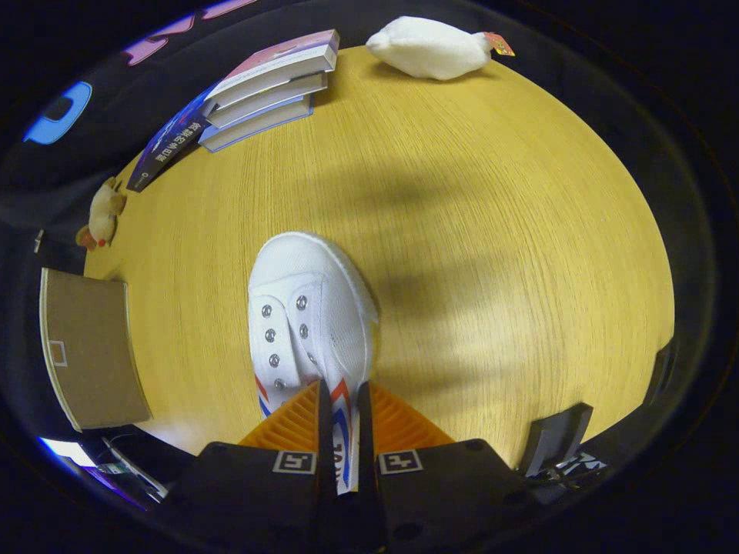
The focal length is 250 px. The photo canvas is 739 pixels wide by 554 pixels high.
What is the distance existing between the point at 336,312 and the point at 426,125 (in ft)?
0.730

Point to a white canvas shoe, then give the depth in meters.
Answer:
(311, 315), 0.143 meters

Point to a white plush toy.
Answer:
(430, 48)

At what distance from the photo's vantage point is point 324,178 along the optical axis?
0.219m

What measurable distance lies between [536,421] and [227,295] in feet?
1.011

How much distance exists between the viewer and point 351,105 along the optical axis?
0.235 m

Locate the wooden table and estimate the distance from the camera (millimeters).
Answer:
(480, 231), 177 millimeters

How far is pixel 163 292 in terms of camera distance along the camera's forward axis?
0.250 meters

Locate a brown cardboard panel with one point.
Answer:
(89,350)

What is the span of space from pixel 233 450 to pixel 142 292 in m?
0.369

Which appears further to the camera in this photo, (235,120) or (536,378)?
(235,120)

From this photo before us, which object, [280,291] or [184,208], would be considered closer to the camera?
[280,291]

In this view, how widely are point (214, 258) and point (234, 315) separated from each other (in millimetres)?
78

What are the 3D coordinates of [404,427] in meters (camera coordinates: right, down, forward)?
(0.017, 0.073, 0.090)

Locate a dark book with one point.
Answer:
(168,142)

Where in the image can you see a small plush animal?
(101, 214)

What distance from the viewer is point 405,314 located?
181 mm

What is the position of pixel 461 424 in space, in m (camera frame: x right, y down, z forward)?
(0.074, 0.127, 0.153)

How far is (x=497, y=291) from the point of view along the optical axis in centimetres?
16.7

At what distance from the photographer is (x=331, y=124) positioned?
9.20 inches

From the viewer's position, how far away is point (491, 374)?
0.510ft

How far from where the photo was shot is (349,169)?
215 millimetres

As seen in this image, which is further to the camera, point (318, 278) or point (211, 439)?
point (211, 439)
